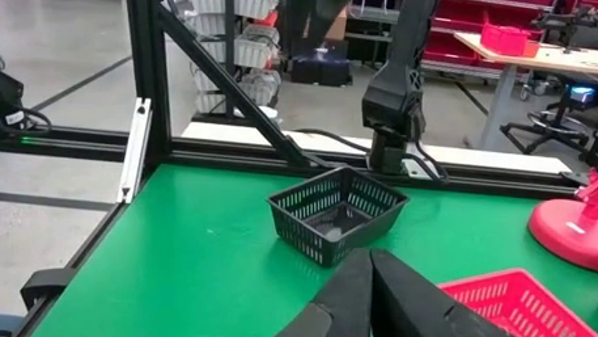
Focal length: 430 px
i need the depth for the spot at (312,142)
=> 75.3 cm
I'd like to know how much farther the spot at (526,144) is than the spot at (404,144) from where the camera is.
=> 224.4 cm
From the spot at (55,237), how far is the spot at (280,210)?
=> 155.4 cm
how far away is the spot at (312,142) from the spot at (526,144)
=> 266.4 cm
What's the z-distance of the spot at (458,79) from the camera?
=> 418.9 cm
Can you tell if the spot at (55,237) is closer to the camera than the spot at (280,210)? Reply YES or NO.
=> NO
How far is the spot at (458,79) located from the spot at (404,144)?
=> 391.5 cm
Find the depth of the spot at (439,196).
=> 63.5 cm
